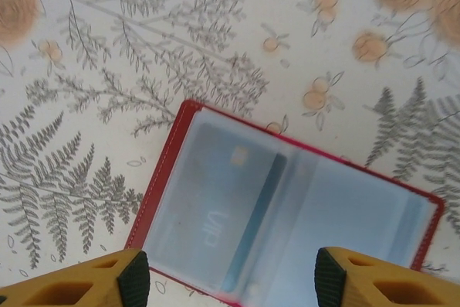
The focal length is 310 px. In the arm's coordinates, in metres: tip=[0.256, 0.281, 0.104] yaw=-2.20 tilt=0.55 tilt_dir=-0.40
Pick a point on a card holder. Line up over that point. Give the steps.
Card holder: pixel (284, 223)
Spot straight below the gripper: (252, 222)
Offset right in the image ≈ 0.019 m
Offset up in the image ≈ 0.000 m
Image right, in the arm's axes = (cos(yaw), sin(yaw)) = (cos(-2.20), sin(-2.20)) = (-0.589, -0.808)
Image up, in the arm's axes = (-sin(yaw), cos(yaw)) = (0.808, -0.589)
Move = offset right · image right + offset up · image up = 0.019 · (-0.589, -0.808) + 0.000 · (0.808, -0.589) = (-0.011, -0.015) m
Goal = tip + move = (0.256, 0.281) + (-0.011, -0.015) = (0.245, 0.266) m
Length of the move = √((-0.011)² + (-0.015)²) = 0.019 m
Lined up to begin with (within 0.02 m)? 0.019 < 0.02, so yes
